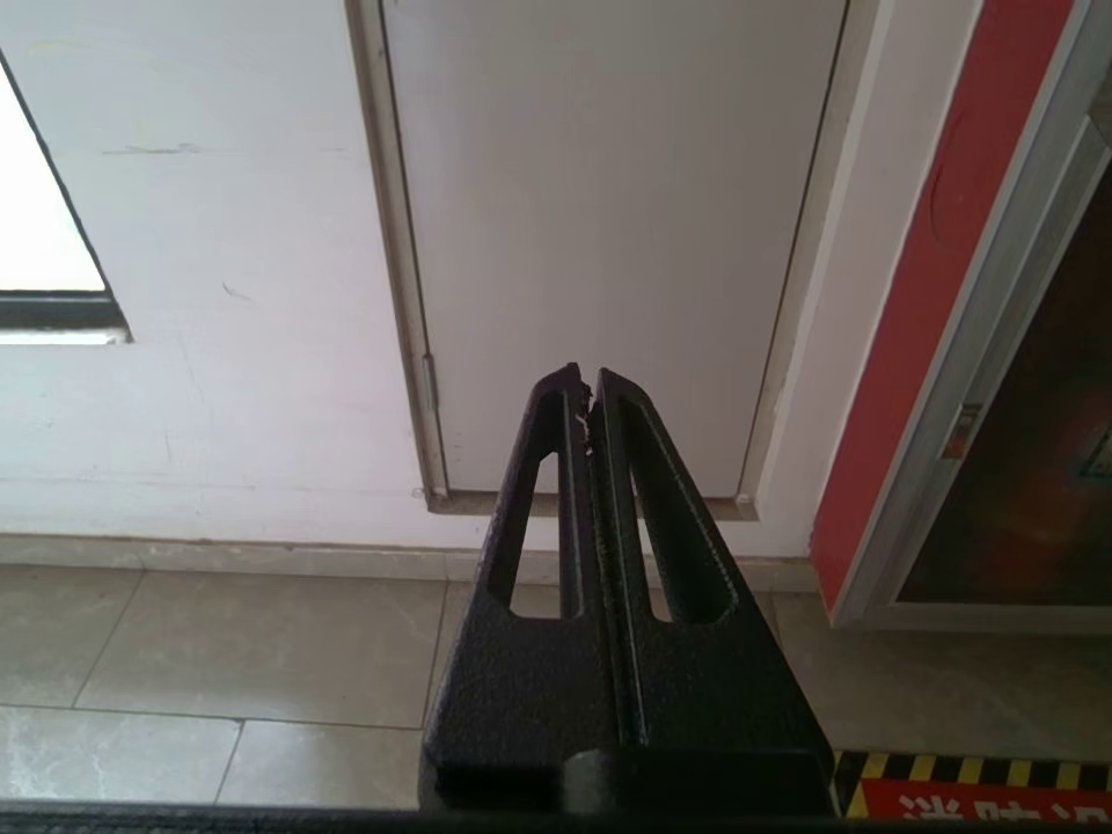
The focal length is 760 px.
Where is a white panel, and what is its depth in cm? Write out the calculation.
Pixel: (605, 232)
Edges: (416, 249), (791, 249)
Size in pixels = 791 − 416 = 375 px
Actual size ≈ 49.6 cm
Depth = focal length × actual size / size in pixels = 760 × 49.6 / 375 = 100.5 cm
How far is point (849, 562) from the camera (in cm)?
109.6
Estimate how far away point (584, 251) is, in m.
1.014
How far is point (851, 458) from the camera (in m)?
1.096
